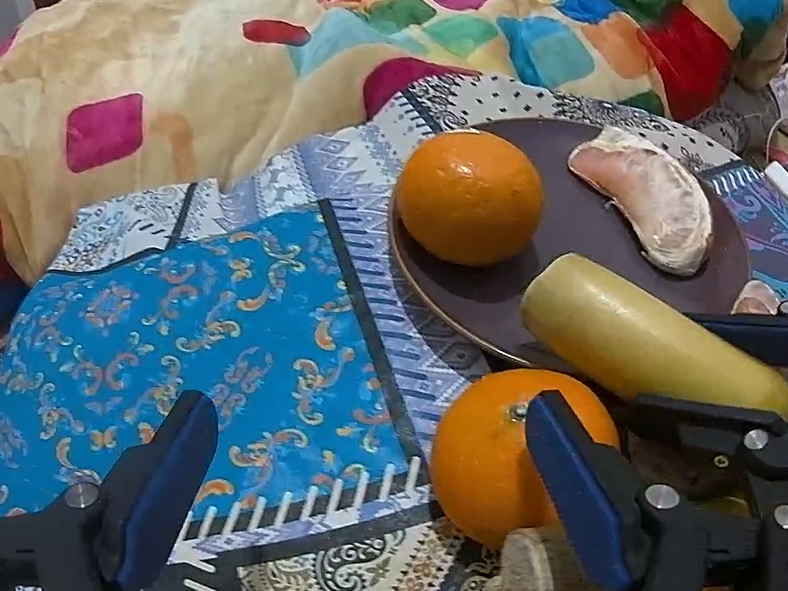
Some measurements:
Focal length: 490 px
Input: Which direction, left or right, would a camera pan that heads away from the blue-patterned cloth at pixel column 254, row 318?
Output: Right
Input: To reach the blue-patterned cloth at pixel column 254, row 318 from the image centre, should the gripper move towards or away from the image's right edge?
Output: Away from
